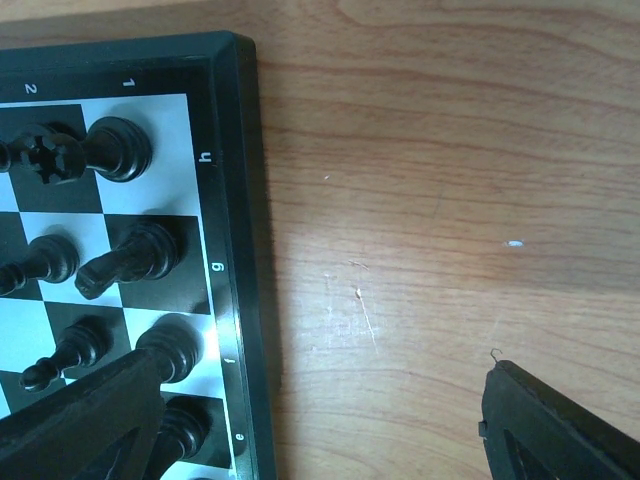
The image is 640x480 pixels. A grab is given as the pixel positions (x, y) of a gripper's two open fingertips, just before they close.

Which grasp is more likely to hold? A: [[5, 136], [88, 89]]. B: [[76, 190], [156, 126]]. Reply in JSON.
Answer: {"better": "B", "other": "slips"}

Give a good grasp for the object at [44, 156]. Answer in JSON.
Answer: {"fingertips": [[81, 98], [141, 199]]}

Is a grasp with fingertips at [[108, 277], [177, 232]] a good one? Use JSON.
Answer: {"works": true}

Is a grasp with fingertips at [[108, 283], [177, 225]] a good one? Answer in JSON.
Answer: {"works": true}

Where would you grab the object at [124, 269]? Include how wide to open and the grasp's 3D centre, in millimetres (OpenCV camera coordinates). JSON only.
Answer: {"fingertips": [[143, 195], [143, 311]], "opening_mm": 36, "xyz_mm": [-50, 5, 111]}

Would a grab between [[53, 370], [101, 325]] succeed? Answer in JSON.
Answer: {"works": true}

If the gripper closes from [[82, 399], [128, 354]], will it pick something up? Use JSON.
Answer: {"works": false, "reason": "slips"}

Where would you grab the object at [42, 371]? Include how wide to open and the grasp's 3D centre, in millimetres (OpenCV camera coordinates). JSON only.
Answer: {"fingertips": [[67, 392], [85, 302]], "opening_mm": 40, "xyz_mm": [-82, 37, 130]}

